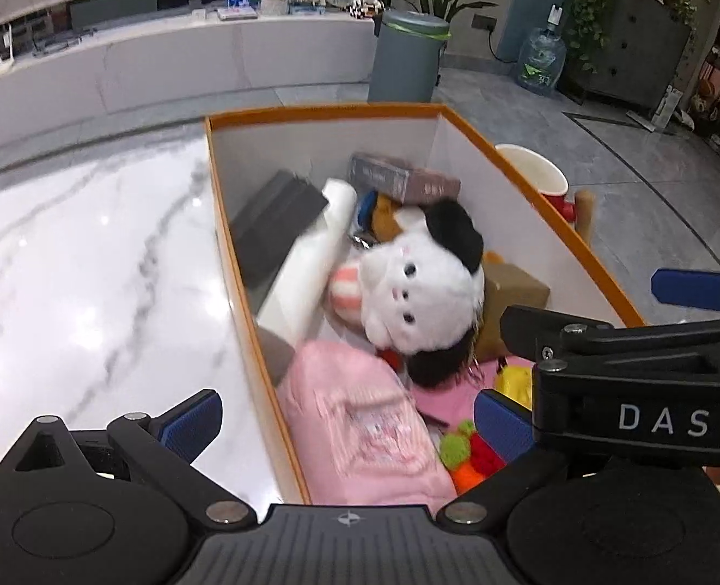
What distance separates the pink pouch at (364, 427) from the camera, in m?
The pink pouch at (364, 427) appears at a camera distance of 0.205 m.

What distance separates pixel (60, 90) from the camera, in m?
Pixel (60, 90) appears at a camera distance of 0.984 m.

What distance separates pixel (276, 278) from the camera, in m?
Pixel (276, 278) appears at a camera distance of 0.247 m.

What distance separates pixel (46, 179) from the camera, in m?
Pixel (46, 179) appears at a camera distance of 0.353 m.

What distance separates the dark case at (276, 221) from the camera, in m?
The dark case at (276, 221) appears at a camera distance of 0.246 m.

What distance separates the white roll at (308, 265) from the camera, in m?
The white roll at (308, 265) appears at a camera distance of 0.246 m.

